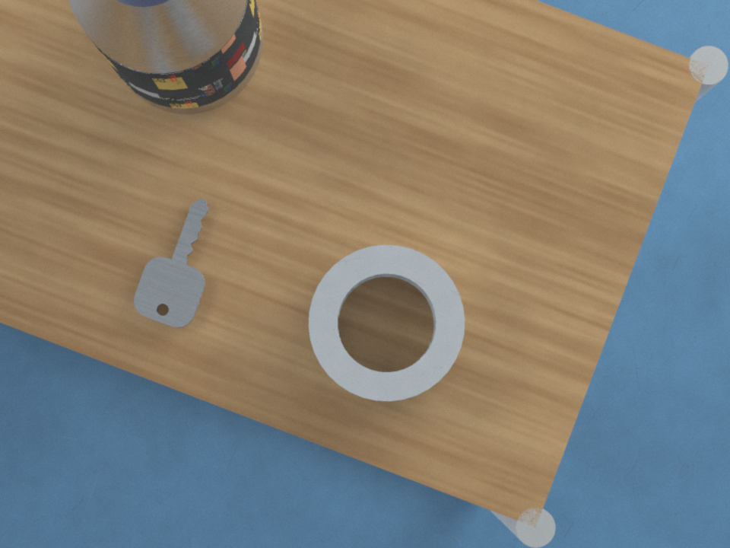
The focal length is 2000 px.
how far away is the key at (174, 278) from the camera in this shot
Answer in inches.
Around 26.2 in.
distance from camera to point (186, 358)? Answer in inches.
Around 26.2 in.
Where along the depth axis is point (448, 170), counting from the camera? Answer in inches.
Around 26.4 in.
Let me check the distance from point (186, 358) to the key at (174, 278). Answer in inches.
Around 1.1 in.
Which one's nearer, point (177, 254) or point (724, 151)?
Point (177, 254).
